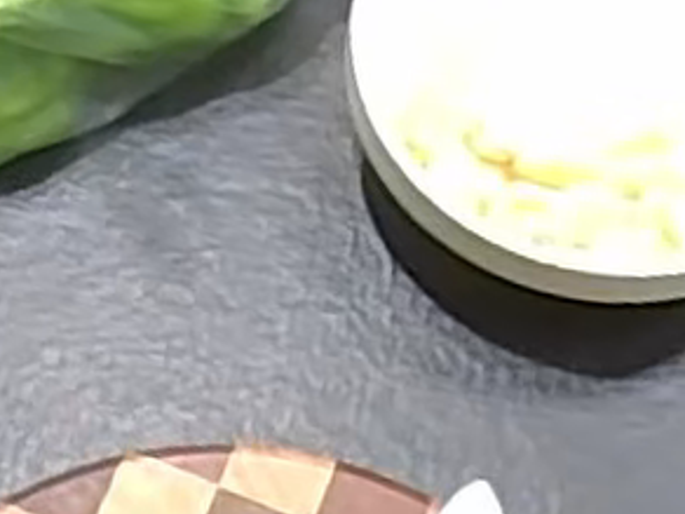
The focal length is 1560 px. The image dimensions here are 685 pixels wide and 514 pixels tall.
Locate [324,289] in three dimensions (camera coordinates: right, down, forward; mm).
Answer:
(-8, 13, 656)

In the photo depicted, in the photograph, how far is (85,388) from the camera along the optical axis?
63.6cm

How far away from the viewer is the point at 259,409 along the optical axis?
0.633 meters

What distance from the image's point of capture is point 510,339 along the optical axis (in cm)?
65.4

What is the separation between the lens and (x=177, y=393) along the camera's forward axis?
636 millimetres

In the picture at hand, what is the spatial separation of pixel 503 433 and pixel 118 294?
0.165 meters

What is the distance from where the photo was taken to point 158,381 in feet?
2.091

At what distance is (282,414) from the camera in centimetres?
63.3

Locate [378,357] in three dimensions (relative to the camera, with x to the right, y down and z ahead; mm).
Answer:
(14, 41, 646)

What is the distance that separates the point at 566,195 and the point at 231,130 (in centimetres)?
15.6

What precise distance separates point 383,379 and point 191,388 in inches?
3.06

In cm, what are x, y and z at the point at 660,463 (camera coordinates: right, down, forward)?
(12.2, 7.9, 63.5)

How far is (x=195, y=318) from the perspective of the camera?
0.649 metres

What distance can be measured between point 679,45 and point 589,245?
9.8cm

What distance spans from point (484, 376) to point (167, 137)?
17.0 cm

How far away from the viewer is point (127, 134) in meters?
0.683

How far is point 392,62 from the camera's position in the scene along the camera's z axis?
625 millimetres
